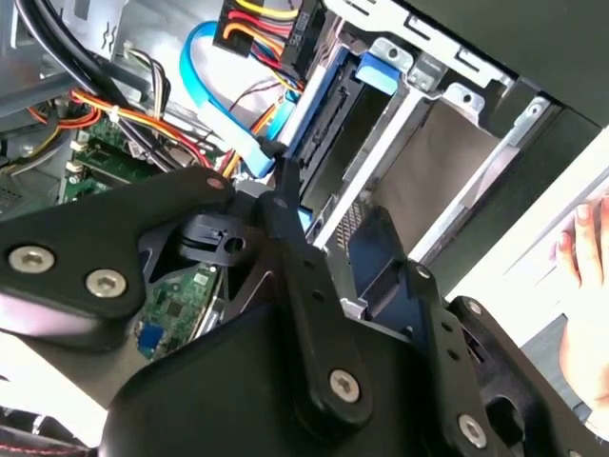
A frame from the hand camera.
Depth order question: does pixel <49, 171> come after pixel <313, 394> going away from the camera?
yep
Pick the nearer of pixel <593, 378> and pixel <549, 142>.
pixel <549, 142>
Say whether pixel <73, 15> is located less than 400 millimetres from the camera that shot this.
yep
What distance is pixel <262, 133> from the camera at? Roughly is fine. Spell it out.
two hundred forty-seven millimetres
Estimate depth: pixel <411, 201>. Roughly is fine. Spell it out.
two hundred sixty-one millimetres
